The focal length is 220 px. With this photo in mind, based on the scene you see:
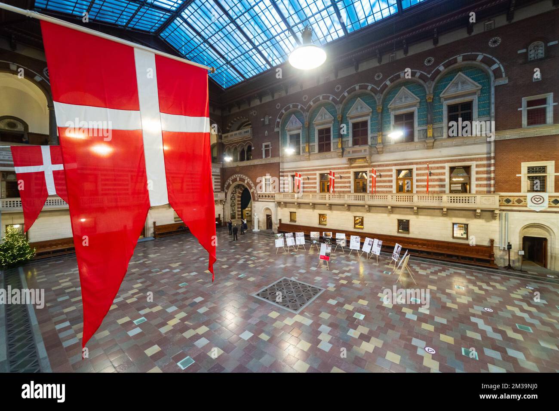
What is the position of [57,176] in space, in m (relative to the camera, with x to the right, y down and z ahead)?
(-8.87, -1.14, 8.82)

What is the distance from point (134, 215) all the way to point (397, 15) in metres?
22.4

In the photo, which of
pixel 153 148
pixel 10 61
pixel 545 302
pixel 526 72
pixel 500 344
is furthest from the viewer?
pixel 10 61

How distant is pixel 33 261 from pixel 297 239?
61.7ft

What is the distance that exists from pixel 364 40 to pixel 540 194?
54.5 feet

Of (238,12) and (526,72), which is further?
(238,12)

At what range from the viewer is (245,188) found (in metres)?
30.2

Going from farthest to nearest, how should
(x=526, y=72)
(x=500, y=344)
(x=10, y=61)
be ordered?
1. (x=10, y=61)
2. (x=526, y=72)
3. (x=500, y=344)

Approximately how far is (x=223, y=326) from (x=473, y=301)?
34.9 ft

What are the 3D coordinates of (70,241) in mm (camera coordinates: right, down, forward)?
(-16767, 2912, 17703)

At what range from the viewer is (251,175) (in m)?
28.0

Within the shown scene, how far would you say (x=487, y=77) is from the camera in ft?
49.5

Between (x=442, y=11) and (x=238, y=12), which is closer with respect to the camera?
(x=442, y=11)

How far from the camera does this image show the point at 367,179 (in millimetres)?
19734

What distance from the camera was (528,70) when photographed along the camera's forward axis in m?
13.8

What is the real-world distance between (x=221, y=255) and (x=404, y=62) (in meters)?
20.9

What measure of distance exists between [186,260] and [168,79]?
13.6m

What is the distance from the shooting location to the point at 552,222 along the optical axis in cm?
1312

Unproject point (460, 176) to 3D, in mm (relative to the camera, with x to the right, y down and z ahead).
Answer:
(13181, -2111, 16062)

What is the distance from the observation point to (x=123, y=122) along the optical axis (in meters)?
3.44

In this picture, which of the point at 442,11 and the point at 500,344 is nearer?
the point at 500,344

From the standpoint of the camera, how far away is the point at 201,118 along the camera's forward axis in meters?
4.37

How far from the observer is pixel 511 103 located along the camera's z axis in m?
14.3
